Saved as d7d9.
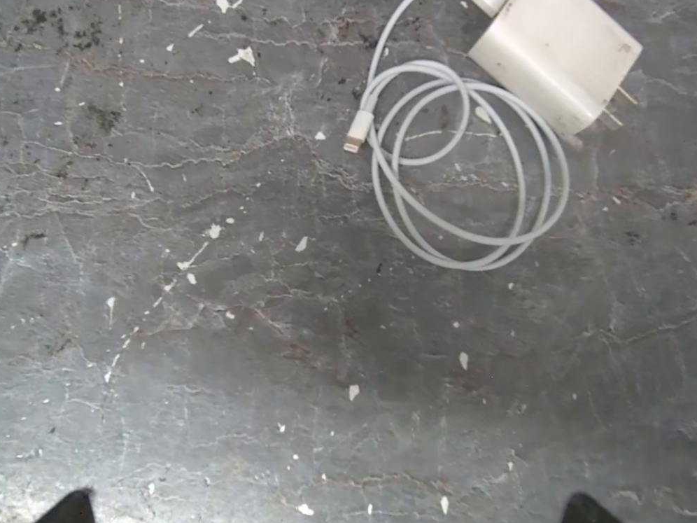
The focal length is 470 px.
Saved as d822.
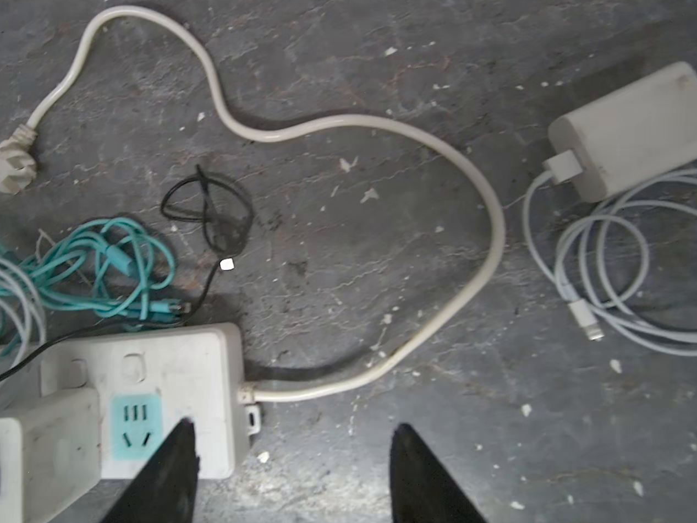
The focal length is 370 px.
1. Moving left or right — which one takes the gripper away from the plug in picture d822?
Right.
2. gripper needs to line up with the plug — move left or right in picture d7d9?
Right.
